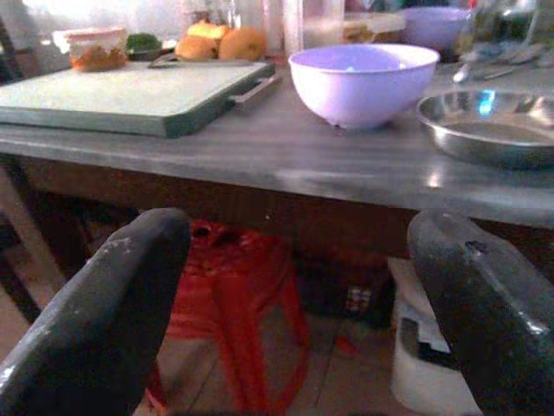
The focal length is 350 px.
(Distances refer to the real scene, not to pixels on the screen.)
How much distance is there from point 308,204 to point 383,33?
408 mm

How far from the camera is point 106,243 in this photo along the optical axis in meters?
0.073

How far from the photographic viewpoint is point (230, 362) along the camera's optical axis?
602mm

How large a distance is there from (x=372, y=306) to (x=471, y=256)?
0.898 m

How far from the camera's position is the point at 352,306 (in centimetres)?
95.0

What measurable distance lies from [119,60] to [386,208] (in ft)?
1.831

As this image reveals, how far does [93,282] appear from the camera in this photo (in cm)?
6.2

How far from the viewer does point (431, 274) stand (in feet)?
0.286

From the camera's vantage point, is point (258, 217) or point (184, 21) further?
point (184, 21)

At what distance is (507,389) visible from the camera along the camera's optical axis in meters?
0.062

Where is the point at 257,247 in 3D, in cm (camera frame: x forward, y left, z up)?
(59.4, 3.6, -6.4)

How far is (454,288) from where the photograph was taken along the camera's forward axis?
0.077m

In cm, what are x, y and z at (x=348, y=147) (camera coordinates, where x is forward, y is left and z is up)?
(31.1, -6.2, 5.5)

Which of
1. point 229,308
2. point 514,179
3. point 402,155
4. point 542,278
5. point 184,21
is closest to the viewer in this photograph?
point 542,278

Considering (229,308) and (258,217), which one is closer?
(258,217)

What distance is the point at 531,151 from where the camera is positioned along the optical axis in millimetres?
231

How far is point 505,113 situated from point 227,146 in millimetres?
256

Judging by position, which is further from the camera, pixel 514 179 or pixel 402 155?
pixel 402 155

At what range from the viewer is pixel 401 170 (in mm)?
273

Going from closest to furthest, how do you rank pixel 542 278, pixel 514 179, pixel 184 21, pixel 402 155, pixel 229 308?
pixel 542 278, pixel 514 179, pixel 402 155, pixel 229 308, pixel 184 21

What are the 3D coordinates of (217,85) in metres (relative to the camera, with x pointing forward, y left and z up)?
(0.441, 0.076, 0.156)

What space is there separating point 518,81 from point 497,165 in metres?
0.284

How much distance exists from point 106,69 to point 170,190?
393 mm
